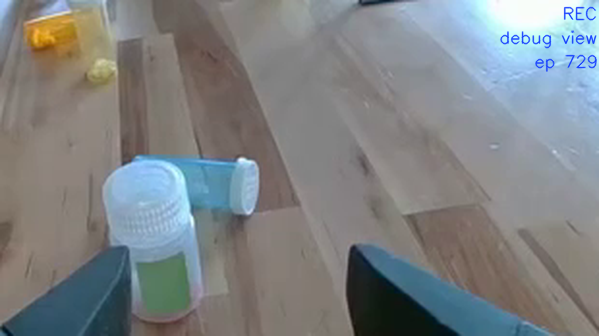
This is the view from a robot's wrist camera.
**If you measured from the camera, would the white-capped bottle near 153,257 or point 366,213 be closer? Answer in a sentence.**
Depth-wise, of the white-capped bottle near 153,257 and point 366,213, the nearer is the white-capped bottle near 153,257.

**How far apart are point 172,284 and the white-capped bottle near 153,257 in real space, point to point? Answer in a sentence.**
The white-capped bottle near 153,257 lies at a distance from point 172,284 of about 17 mm.

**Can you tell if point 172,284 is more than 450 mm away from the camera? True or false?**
false

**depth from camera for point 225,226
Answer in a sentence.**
The estimated depth of point 225,226 from the camera is 301 mm.

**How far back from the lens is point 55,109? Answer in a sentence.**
The depth of point 55,109 is 393 mm.

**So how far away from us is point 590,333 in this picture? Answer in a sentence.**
Point 590,333 sits 253 mm from the camera.

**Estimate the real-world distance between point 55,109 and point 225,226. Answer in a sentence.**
The actual distance between point 55,109 and point 225,226 is close to 169 mm.

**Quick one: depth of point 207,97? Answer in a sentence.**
Point 207,97 is at a depth of 402 mm.

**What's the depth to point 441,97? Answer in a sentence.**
Point 441,97 sits 396 mm from the camera.

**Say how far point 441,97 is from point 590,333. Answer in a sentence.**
A straight line from point 441,97 to point 590,333 would be 178 mm long.

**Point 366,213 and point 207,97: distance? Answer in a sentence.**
A straight line from point 366,213 to point 207,97 would be 146 mm long.

